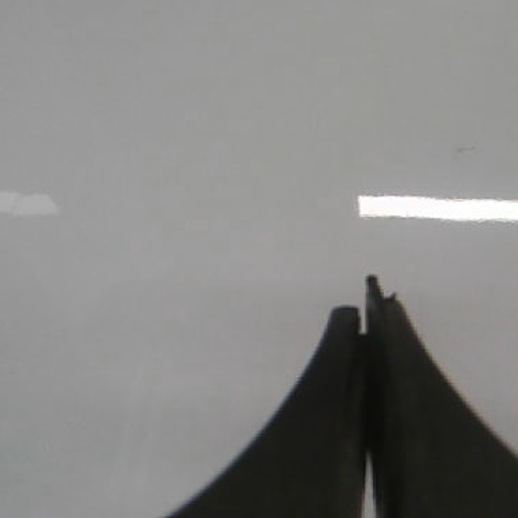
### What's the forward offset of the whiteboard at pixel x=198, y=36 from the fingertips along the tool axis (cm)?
25.6 cm

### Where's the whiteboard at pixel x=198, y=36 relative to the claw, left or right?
left

